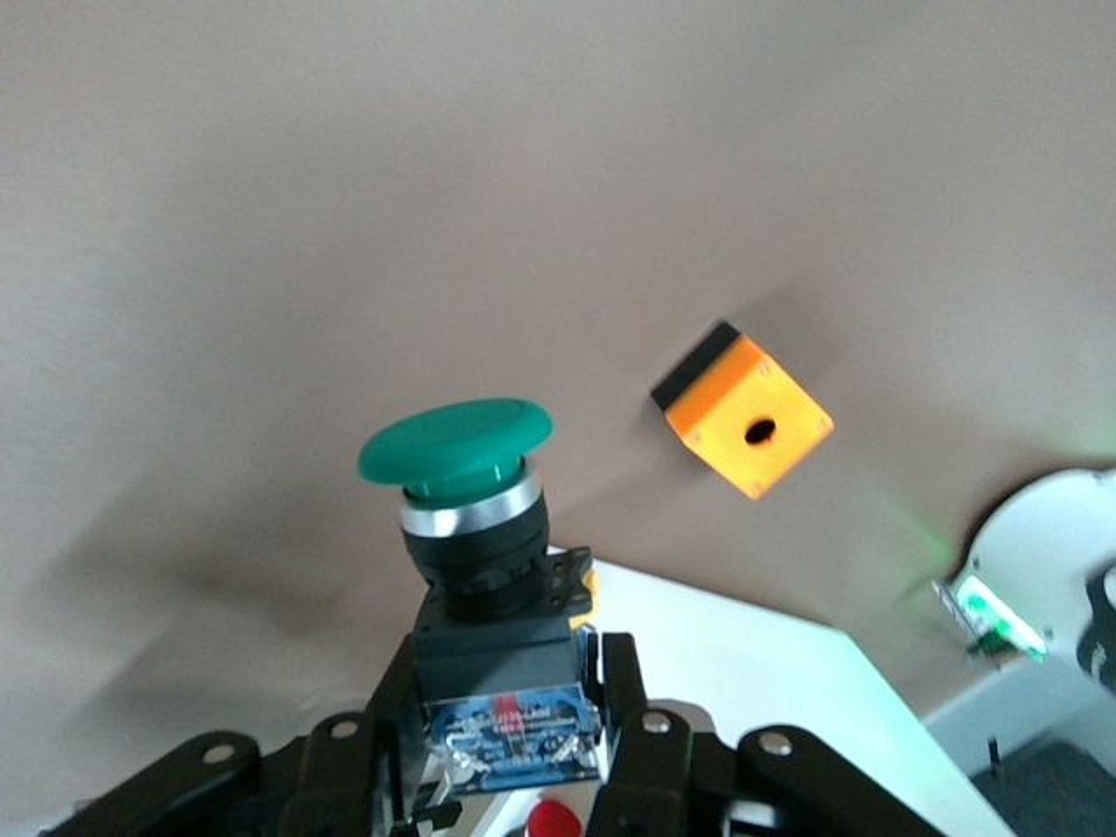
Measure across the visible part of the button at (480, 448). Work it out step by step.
Real size ≈ 3.9 cm
Opposite edges: (364, 477), (553, 430)
Apparent size = √((553 − 364)² + (477 − 430)²) = 195 px
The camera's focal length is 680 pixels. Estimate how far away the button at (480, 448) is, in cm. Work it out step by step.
Depth = focal length × real size ÷ apparent size = 680 × 3.9 ÷ 195 = 13.6 cm
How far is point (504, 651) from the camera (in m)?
0.133
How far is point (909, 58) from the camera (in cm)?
38.5
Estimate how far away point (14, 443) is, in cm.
38.4
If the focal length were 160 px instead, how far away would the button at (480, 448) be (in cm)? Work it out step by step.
Depth = focal length × real size ÷ apparent size = 160 × 3.9 ÷ 195 = 3.2 cm
